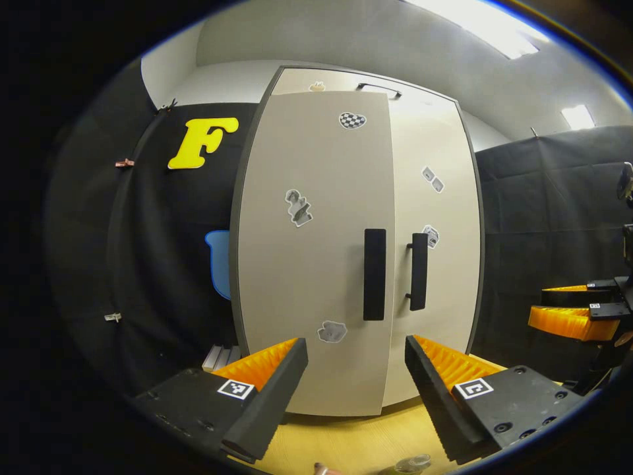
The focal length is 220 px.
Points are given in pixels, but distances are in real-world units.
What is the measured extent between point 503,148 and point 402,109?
39.34 inches

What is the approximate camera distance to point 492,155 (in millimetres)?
866

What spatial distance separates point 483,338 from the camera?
82.1cm

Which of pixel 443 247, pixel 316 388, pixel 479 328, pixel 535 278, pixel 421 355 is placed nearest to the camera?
pixel 421 355

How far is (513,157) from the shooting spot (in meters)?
0.724

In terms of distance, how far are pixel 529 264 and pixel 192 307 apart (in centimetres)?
159.7

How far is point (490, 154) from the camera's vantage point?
0.879m

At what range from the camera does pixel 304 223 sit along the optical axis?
296mm

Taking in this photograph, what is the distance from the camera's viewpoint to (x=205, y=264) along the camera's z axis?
0.747 metres

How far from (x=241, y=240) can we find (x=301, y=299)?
13.4cm

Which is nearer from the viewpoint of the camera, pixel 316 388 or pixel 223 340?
pixel 316 388

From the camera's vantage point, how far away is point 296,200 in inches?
11.83

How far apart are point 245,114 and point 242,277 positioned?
96.4 cm

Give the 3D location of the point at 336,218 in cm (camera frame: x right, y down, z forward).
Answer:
(2.7, -3.0, 28.9)

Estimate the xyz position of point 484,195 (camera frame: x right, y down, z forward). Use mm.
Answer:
(998, -301, 951)

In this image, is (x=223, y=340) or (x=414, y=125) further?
(x=223, y=340)

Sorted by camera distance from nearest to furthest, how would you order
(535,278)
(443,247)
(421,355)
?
(421,355), (443,247), (535,278)

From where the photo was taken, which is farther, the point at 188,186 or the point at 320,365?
the point at 188,186

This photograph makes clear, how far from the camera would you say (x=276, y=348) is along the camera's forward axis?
5.01 inches

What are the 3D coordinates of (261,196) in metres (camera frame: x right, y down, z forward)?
(-0.086, -0.070, 0.311)

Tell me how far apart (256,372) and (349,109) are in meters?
0.402

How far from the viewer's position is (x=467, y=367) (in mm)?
72

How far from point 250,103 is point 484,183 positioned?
145.1cm
